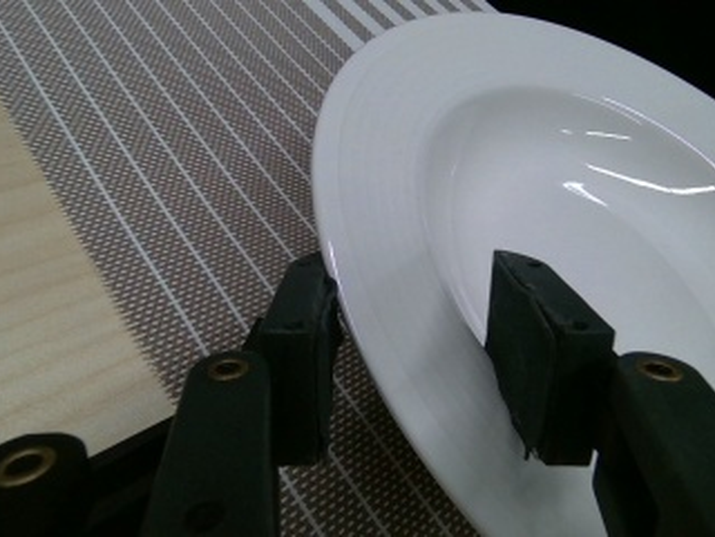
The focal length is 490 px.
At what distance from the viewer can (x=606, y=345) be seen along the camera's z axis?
0.070 m

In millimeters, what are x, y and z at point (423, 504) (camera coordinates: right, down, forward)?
(17, 60, 122)

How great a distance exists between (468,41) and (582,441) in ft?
0.499

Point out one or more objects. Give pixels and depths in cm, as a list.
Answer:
- striped mat (179, 168): 16.7 cm

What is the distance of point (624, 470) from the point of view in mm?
67

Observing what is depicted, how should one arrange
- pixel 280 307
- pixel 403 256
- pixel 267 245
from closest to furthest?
pixel 280 307, pixel 403 256, pixel 267 245

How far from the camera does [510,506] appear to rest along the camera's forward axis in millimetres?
78

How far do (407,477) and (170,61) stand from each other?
0.182 metres

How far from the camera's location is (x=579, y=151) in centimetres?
18.7

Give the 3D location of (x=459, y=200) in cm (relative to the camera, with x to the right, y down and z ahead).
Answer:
(3.5, -2.3, 16.3)

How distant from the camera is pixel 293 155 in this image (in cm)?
18.7

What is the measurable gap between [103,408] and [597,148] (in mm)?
188

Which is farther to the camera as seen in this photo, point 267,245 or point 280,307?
point 267,245

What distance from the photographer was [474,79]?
17.0 cm

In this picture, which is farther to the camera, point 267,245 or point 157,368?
point 267,245

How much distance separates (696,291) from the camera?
0.175m

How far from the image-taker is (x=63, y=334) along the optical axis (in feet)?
0.406

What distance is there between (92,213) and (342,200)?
0.086 meters
